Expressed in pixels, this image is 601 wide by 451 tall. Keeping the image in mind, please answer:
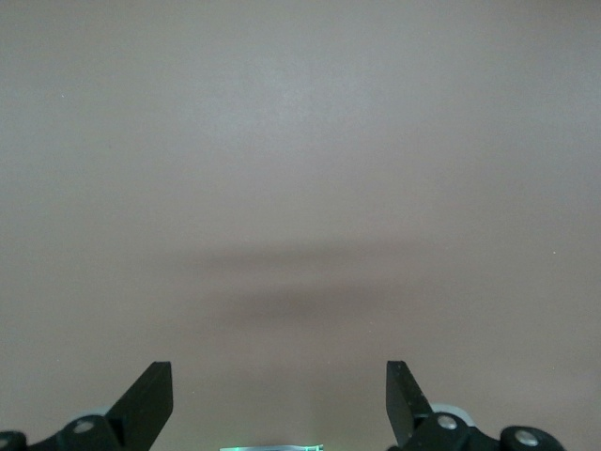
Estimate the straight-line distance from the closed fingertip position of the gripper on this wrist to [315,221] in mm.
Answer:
445

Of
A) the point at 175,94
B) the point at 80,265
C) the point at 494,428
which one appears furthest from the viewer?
the point at 494,428

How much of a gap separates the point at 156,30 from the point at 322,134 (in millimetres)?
294

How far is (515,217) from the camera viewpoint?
61.0cm

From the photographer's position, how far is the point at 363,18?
21.51 inches

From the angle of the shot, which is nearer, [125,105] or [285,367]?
[125,105]

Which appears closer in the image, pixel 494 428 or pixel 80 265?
pixel 80 265

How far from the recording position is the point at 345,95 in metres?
0.566

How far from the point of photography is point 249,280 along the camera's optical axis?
617mm

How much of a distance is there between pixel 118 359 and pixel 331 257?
16.30 inches

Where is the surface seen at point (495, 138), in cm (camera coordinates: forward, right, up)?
(58.5, 31.1, 14.7)

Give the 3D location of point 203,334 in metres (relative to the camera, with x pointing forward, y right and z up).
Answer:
(0.632, -0.174, -0.182)

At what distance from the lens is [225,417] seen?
0.664 m

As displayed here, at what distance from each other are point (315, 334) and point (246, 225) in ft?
0.739

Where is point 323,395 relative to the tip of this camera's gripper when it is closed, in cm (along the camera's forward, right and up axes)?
(49.6, 4.7, -23.9)

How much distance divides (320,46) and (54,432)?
32.05 inches

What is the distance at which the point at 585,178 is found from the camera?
1.971ft

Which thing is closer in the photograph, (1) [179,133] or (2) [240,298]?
(1) [179,133]

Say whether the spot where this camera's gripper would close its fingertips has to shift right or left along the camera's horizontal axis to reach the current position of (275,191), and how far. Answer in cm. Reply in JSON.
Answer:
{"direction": "left", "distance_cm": 3.5}

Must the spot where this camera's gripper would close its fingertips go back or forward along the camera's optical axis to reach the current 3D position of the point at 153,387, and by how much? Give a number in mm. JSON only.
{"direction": "back", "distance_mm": 33}

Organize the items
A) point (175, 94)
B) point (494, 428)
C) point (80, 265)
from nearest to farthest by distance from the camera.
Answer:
1. point (175, 94)
2. point (80, 265)
3. point (494, 428)

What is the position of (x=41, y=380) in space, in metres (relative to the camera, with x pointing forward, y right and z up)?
(0.640, -0.464, -0.267)

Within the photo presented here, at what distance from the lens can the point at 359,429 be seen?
0.676m

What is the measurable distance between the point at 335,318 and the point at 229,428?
29.0 cm

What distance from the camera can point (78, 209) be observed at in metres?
0.587

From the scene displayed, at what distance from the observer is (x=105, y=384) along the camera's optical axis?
64.5cm

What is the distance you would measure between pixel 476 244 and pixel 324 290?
10.65 inches
